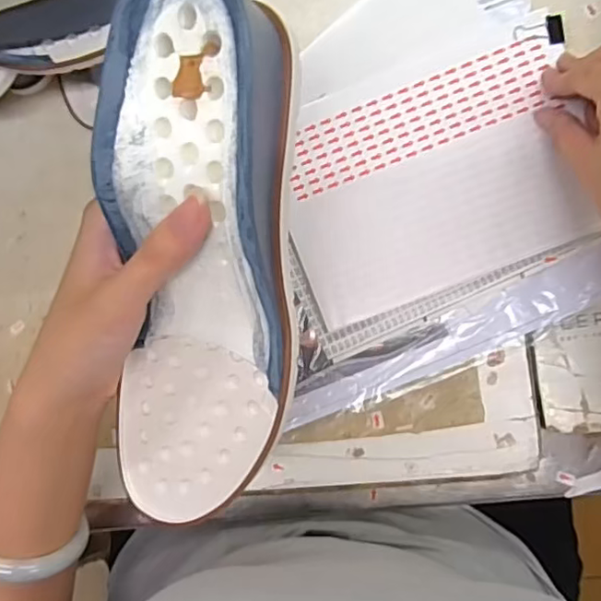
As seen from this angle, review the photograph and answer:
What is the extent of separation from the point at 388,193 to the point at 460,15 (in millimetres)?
132

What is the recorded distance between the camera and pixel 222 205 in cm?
22.5

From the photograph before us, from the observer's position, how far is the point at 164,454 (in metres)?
0.292

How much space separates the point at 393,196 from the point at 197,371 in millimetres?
191

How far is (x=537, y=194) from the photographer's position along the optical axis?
0.404 metres

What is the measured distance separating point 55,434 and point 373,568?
0.178 meters

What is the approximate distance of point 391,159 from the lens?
0.399 meters

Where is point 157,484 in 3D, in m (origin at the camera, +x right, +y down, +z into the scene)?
(-0.076, 0.095, 0.294)

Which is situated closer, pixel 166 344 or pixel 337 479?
pixel 166 344

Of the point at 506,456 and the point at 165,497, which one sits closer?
the point at 165,497

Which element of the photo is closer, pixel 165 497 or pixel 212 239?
pixel 212 239

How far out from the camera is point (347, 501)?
1.371ft

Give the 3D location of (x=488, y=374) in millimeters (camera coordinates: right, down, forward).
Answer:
(119, 48, 397)

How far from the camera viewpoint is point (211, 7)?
0.199m

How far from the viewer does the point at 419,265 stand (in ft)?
1.300

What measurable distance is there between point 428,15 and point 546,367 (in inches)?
9.82

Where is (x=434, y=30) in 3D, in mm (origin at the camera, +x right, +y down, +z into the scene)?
(88, -183, 409)

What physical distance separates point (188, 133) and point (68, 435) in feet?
0.562

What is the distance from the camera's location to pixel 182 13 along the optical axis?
0.206 m

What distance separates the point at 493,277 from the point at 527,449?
11.2 cm

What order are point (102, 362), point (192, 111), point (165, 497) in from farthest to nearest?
1. point (165, 497)
2. point (102, 362)
3. point (192, 111)

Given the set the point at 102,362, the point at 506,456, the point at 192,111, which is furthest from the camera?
the point at 506,456

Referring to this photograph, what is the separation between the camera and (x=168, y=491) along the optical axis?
0.290 metres
